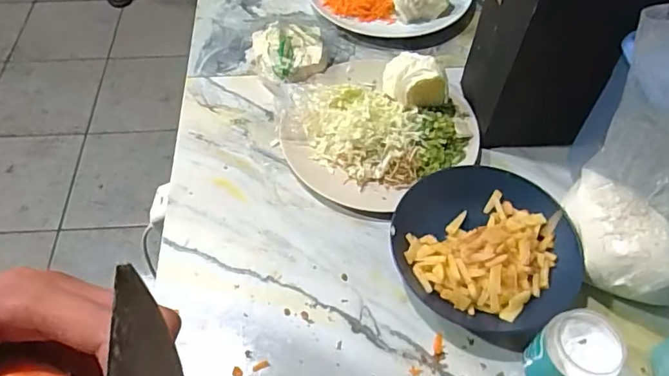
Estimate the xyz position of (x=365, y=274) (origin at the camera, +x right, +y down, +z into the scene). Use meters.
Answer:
(0.035, 0.098, 0.570)

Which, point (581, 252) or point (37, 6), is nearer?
point (581, 252)

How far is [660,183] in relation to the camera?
0.48m

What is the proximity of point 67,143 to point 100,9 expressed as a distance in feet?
2.45

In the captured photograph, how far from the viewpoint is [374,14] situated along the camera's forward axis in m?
0.80

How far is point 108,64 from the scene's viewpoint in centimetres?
212.2

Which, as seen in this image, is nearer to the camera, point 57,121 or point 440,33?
point 440,33

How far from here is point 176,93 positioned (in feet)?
6.85

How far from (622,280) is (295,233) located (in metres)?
0.35

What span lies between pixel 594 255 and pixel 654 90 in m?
0.17

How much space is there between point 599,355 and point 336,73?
0.49 m

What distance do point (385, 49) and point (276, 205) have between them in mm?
316

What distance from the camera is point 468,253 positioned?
1.741ft

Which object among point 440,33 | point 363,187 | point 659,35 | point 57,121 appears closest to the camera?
point 659,35

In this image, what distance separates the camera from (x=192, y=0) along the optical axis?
234.9 centimetres

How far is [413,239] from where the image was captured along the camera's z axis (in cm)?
55.9

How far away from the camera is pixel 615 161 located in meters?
0.53

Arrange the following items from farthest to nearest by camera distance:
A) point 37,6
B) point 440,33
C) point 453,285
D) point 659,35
point 37,6
point 440,33
point 453,285
point 659,35

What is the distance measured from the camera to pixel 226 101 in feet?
2.36

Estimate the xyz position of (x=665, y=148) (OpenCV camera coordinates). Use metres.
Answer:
(0.304, -0.036, 0.464)

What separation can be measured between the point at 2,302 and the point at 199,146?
0.51 m

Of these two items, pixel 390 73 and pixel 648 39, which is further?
pixel 390 73

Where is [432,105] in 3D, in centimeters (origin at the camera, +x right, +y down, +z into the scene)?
(13.0, -10.9, 66.9)
